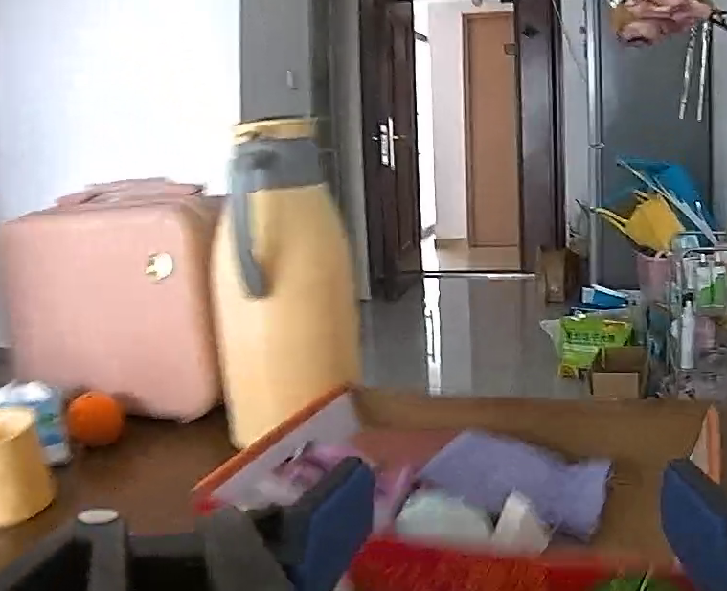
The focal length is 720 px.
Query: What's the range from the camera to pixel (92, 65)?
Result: 3172 millimetres
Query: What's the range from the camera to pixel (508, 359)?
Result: 3329 millimetres
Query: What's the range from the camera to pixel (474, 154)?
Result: 5175 millimetres
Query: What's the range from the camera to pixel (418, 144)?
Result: 5029 millimetres
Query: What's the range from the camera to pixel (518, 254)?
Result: 5101 millimetres
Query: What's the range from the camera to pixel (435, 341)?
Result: 3709 millimetres
